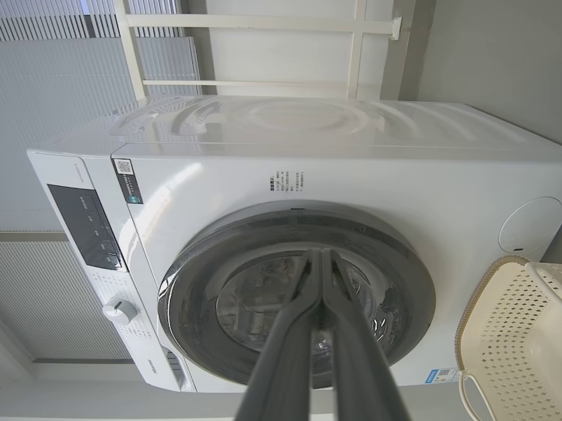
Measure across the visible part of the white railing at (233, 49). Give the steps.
Physical size ≈ 83.1 cm
Opposite edges: (123, 49), (360, 49)
Size in the image = 360 − 123 = 237 px
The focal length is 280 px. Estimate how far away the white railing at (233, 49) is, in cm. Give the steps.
Distance = focal length × physical size ÷ size in the image = 280 × 83.1 ÷ 237 = 98.2 cm
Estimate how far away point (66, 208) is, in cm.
39.4
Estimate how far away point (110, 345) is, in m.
1.726
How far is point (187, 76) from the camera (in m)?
1.082
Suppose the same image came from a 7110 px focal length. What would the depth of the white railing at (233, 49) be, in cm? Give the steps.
Distance = focal length × physical size ÷ size in the image = 7110 × 83.1 ÷ 237 = 2493.0 cm
